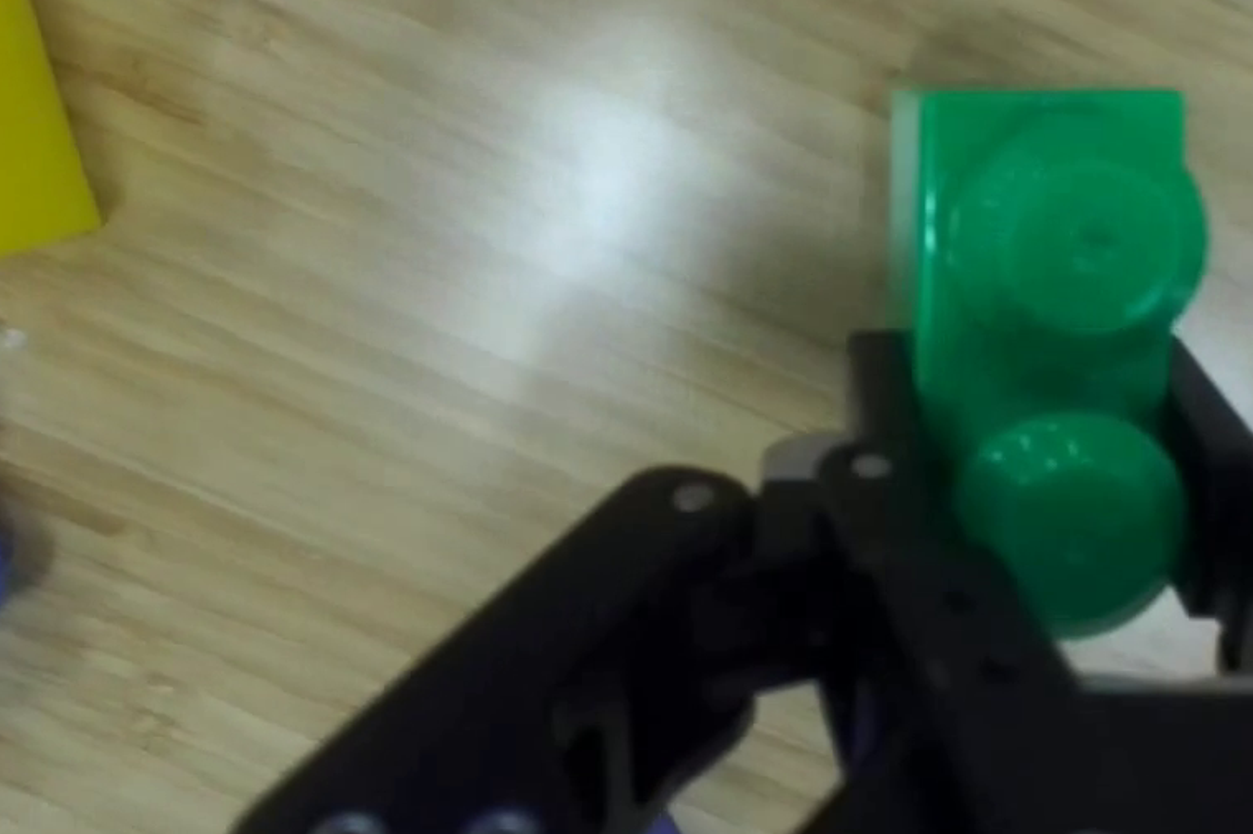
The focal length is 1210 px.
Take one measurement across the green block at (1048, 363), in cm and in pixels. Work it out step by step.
Real size ~ 3.1 cm
Edges: (913, 365), (1170, 363)
Size in pixels = sqrt((1170 - 913)**2 + (365 - 363)**2) = 257 px
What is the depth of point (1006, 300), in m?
0.132
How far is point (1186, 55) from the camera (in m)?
0.195
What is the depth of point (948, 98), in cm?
14.2
